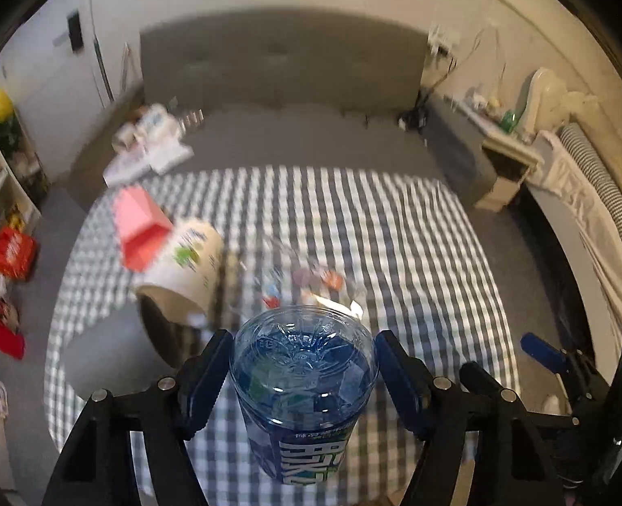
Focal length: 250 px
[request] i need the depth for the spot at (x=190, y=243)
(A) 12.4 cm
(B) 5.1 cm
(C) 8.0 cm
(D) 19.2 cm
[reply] D
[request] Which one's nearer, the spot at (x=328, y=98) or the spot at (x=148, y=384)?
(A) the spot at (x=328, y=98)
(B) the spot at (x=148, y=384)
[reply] B
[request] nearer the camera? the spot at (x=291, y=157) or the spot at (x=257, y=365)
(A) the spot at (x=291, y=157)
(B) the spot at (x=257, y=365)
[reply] B
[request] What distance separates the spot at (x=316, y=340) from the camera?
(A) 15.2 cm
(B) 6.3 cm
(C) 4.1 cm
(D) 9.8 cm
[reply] D
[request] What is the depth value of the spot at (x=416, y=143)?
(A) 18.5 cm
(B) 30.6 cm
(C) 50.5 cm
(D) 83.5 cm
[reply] D
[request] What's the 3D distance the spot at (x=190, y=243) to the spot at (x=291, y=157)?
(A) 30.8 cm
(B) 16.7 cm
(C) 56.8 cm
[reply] C
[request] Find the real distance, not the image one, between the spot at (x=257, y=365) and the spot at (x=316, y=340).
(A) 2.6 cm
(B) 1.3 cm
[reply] A
